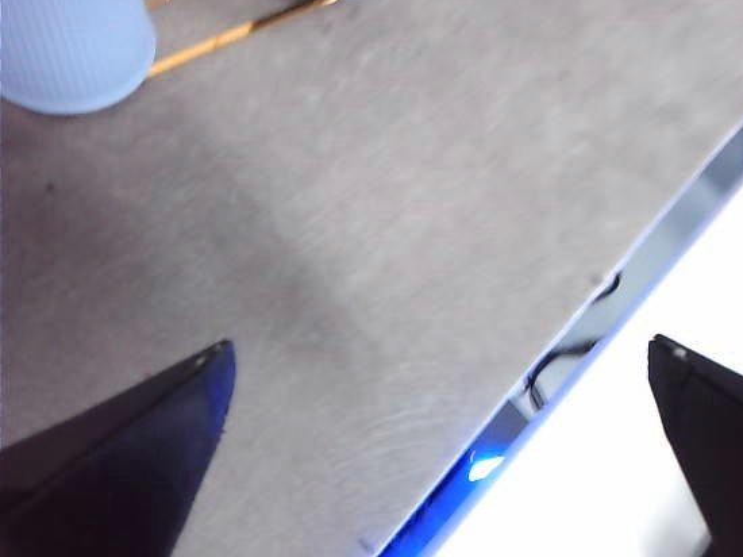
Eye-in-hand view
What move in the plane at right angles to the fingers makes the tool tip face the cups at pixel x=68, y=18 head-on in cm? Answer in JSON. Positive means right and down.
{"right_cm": -15.1, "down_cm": -6.6}
